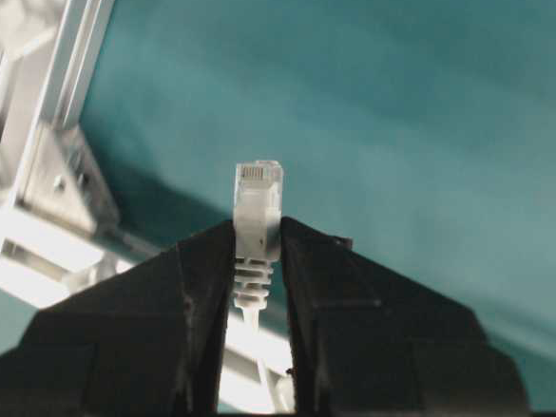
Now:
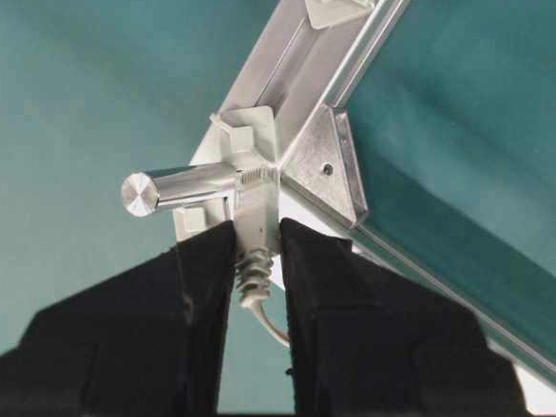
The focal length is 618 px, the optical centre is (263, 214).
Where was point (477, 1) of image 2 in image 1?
[166, 8]
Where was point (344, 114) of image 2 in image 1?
[76, 130]
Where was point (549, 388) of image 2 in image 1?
[284, 334]
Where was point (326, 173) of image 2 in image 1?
[60, 189]
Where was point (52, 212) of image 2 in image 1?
out of view
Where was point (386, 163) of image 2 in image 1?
[128, 168]
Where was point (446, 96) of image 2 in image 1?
[162, 97]
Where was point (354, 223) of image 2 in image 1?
[95, 228]
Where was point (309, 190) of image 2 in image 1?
[49, 208]
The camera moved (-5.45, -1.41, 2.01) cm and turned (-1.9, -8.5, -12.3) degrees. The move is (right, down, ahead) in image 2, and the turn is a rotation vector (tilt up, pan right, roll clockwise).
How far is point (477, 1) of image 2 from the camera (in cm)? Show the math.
Match in image 1: (166, 8)
Lens distortion: small
With the camera's turn undone = (166, 8) rotated by (1.9, 8.5, 12.3) degrees = (306, -20)
Shift in x = 306 - 477 = -171 px
Pixels from centre = 306 - 263 = 43 px
Depth = (focal length × move right - pixels from centre × move ahead) / shift = (618 × (-5.45) - 43 × 2.01) / (-171) = (-3368.1 - 86.43) / (-171) = -3454.53 / (-171) = 20.2 cm
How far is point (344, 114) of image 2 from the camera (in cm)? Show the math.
Match in image 1: (76, 130)
Lens distortion: small
With the camera's turn undone = (76, 130) rotated by (1.9, 8.5, 12.3) degrees = (194, 85)
Shift in x = 194 - 344 = -150 px
Pixels from centre = 194 - 263 = -69 px
Depth = (focal length × move right - pixels from centre × move ahead) / shift = (618 × (-5.45) - (-69) × 2.01) / (-150) = (-3368.1 - (-138.69)) / (-150) = -3229.41 / (-150) = 21.5 cm
